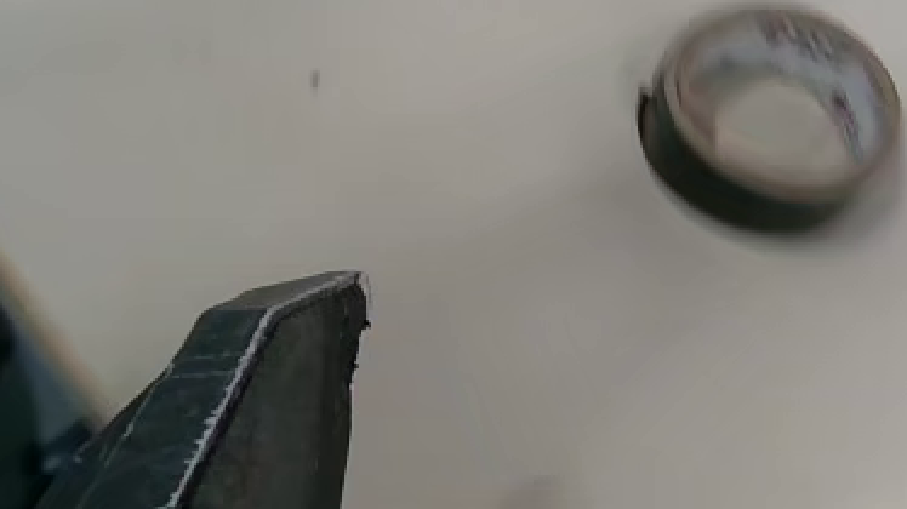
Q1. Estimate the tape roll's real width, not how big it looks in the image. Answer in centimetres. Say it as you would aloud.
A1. Five centimetres

